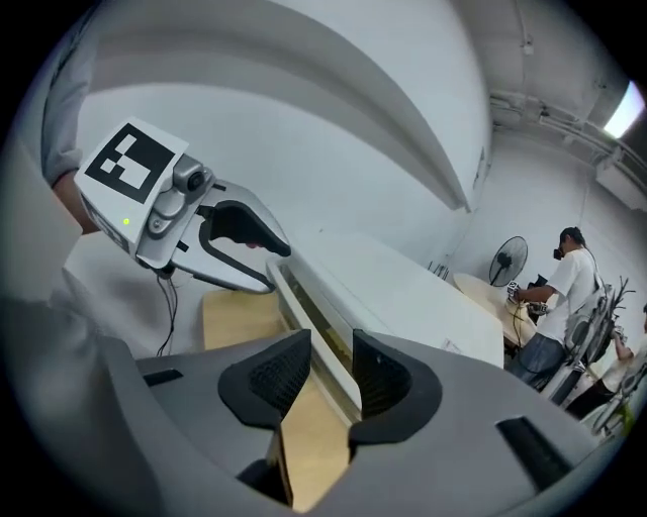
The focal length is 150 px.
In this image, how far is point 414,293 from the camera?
0.22 meters

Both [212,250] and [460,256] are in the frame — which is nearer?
[212,250]

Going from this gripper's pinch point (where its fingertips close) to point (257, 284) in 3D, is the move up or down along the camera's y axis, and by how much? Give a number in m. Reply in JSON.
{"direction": "up", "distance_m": 0.028}

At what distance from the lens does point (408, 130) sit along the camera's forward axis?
0.53 m

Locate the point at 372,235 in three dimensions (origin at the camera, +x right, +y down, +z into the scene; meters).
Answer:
(0.249, -0.114, 0.812)

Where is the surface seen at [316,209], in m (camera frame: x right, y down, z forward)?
(-0.036, -0.168, 0.531)

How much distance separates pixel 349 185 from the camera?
1.834ft

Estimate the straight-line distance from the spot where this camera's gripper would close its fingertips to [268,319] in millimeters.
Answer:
382

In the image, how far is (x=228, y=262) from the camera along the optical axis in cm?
11.9

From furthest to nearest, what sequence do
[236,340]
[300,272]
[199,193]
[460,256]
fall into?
[460,256] → [236,340] → [300,272] → [199,193]

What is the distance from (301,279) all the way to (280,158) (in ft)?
1.16

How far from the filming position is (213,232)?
0.521ft

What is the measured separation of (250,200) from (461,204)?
2588 mm

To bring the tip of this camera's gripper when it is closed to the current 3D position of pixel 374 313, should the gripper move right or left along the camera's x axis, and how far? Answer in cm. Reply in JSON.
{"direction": "right", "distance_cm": 6.2}

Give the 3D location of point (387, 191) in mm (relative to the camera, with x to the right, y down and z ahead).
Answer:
(306, -330, 707)

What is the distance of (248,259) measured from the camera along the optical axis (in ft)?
1.56

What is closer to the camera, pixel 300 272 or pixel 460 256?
pixel 300 272

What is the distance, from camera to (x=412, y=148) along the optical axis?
0.66 metres

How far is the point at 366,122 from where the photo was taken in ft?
1.48

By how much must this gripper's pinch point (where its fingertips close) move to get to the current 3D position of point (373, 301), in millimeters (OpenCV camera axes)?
(66, 4, 80)

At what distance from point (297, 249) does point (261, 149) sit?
0.999ft

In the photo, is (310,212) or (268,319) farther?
(310,212)

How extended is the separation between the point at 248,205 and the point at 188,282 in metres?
0.45

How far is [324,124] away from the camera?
0.38 meters

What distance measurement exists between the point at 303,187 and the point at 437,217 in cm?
149.6

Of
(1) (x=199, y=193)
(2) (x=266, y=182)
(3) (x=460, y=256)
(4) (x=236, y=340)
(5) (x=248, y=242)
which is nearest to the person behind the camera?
(1) (x=199, y=193)

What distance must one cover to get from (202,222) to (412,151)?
0.97 m
